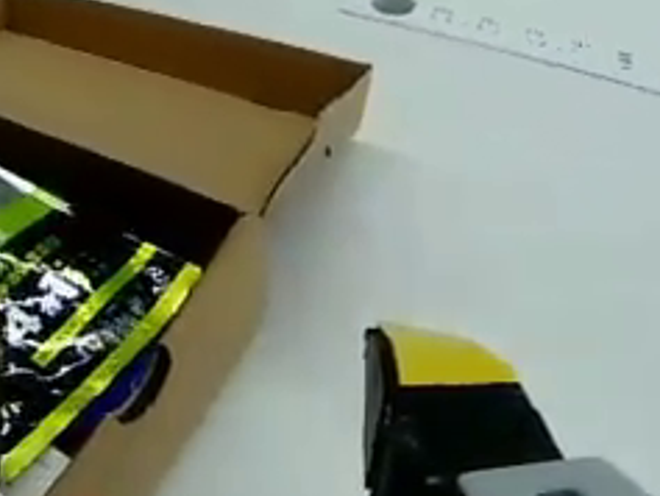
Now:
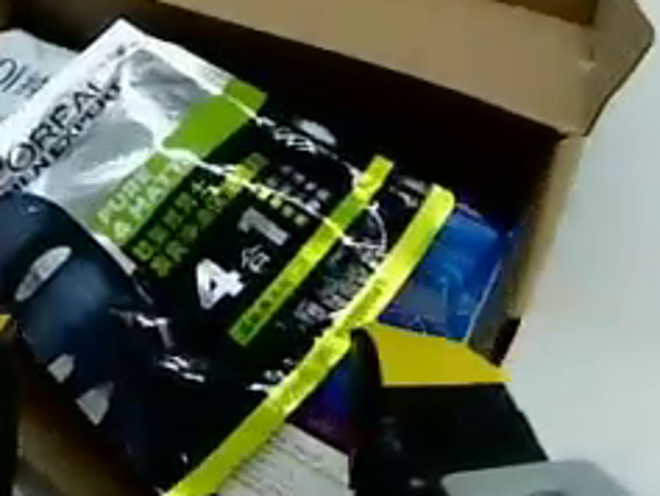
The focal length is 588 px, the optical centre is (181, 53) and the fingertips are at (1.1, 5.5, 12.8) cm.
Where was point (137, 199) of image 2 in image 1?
out of view
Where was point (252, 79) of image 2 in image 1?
[43, 181]
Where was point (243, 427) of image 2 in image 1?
[18, 448]
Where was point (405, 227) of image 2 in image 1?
[160, 294]
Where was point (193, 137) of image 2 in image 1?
[2, 223]
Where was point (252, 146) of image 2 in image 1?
[50, 230]
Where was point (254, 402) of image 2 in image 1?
[30, 428]
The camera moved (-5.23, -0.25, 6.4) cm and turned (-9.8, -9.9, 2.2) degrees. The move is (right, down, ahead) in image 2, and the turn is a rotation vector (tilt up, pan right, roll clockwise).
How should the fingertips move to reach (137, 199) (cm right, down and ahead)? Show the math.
Same point in image 1: out of view, so can't triangulate
Estimated depth ≈ 19.1 cm
Right of the camera = (x − centre x) × depth / focal length = (137 − 181) × 19.1 / 588 = -1.4 cm
Down from the camera = (y − centre y) × depth / focal length = (199 − 53) × 19.1 / 588 = 4.7 cm
From the fingertips = (right, down, depth) − fingertips = (-1.4, 4.7, 19.1) − (1.1, 5.5, 12.8) = (-2.5, -0.8, 6.3) cm
Would the fingertips close on that exact spot? no
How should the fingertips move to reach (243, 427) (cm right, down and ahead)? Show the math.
Same point in image 1: (18, 448)
Lens distortion: too large to triangulate
Estimated depth ≈ 13.3 cm
Right of the camera ≈ 1.7 cm
Down from the camera ≈ 9.9 cm
From the fingertips = (right, down, depth) − fingertips = (1.7, 9.9, 13.3) − (1.1, 5.5, 12.8) = (0.6, 4.4, 0.5) cm
Would the fingertips close on that exact spot? no
